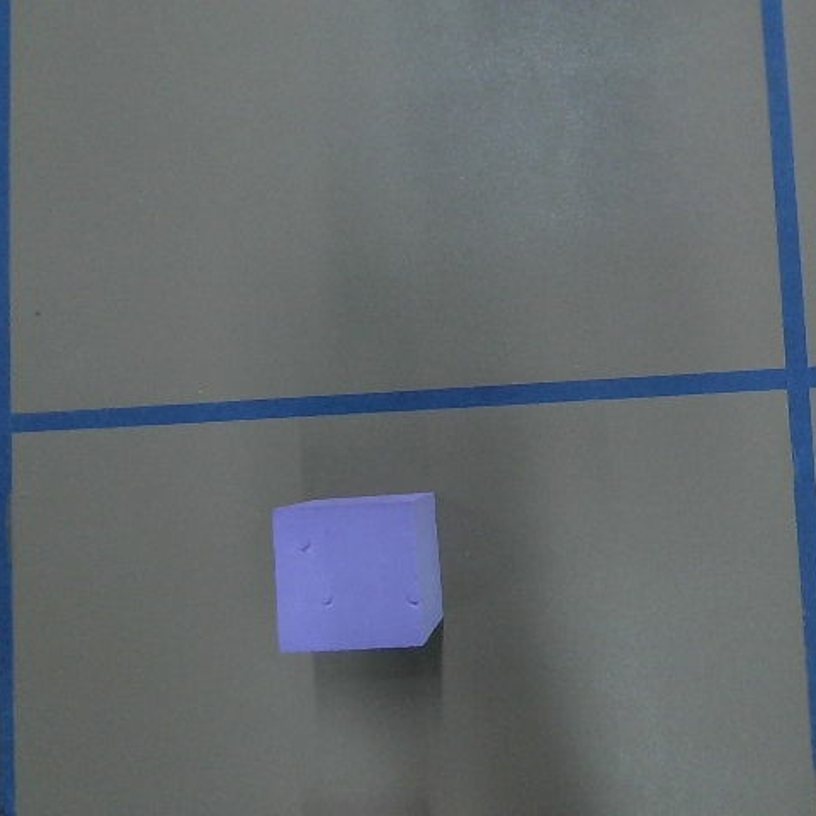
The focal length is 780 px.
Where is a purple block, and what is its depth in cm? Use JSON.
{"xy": [356, 560], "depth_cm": 32.8}
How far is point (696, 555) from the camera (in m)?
0.372
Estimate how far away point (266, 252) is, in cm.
40.1
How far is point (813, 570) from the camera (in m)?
0.366
